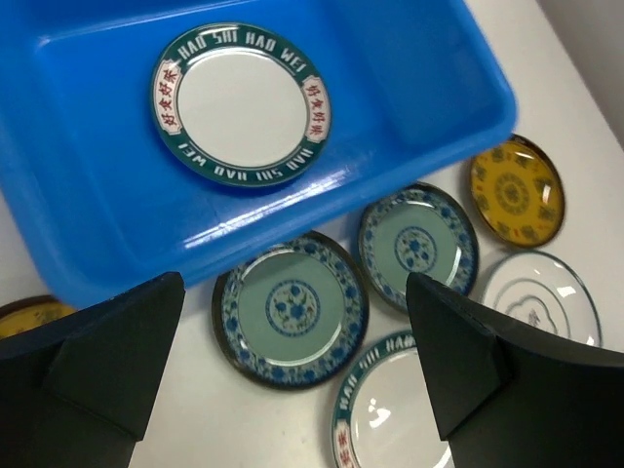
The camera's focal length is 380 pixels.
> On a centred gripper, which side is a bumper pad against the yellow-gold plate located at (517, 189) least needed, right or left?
left
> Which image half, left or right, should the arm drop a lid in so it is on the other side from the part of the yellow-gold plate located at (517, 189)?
left
